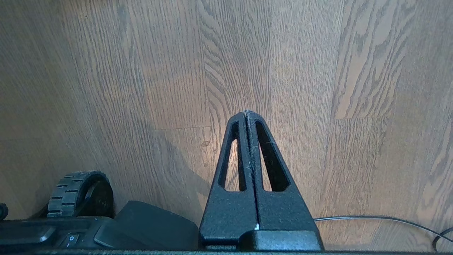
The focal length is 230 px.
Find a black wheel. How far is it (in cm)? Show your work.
Location: (82, 194)
Endpoints: (52, 194), (112, 193)
Size in the image = sqrt((112 - 52)^2 + (194 - 193)^2) = 60 px
Actual size ≈ 11.9 cm
Depth = focal length * actual size / size in the image = 230 * 11.9 / 60 = 45.6 cm
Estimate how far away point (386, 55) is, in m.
0.42
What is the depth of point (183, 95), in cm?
45.3
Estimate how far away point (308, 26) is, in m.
0.40
